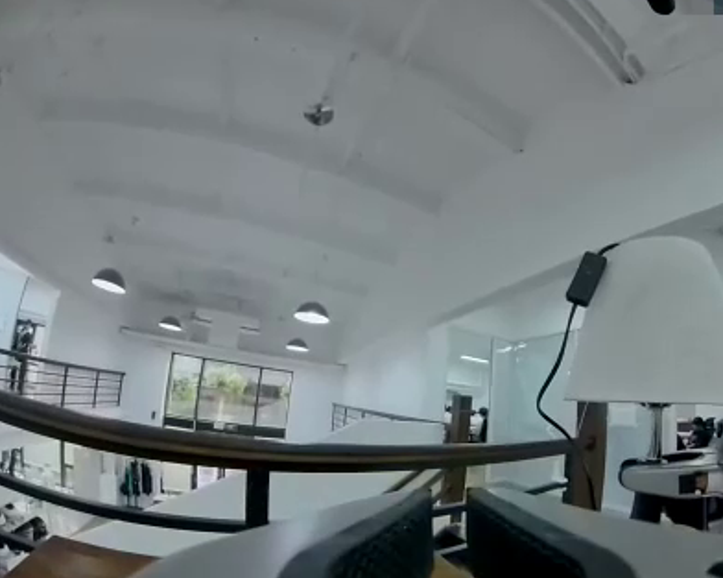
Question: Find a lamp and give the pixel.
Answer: (653, 329)

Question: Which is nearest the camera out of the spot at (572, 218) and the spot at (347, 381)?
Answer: The spot at (572, 218).

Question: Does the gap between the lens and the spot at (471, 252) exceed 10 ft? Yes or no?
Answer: No.

